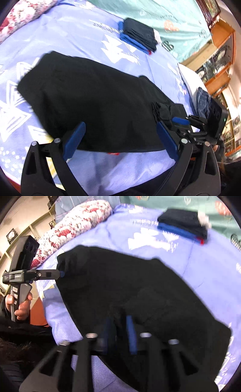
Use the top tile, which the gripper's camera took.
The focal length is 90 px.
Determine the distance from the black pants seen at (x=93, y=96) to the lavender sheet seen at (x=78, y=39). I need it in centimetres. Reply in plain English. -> Somewhere around 23.1 centimetres.
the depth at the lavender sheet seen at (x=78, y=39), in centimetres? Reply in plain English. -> Around 24.4 centimetres.
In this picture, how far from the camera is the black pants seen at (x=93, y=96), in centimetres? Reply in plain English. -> The depth is 15.3 centimetres.
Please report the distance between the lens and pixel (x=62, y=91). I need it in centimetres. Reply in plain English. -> It's about 12.4 centimetres away.
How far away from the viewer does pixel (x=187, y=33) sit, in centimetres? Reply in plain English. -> The camera is 53.9 centimetres from pixel (x=187, y=33).
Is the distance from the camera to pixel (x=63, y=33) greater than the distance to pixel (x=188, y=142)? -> yes
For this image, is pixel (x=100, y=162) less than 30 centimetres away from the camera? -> yes
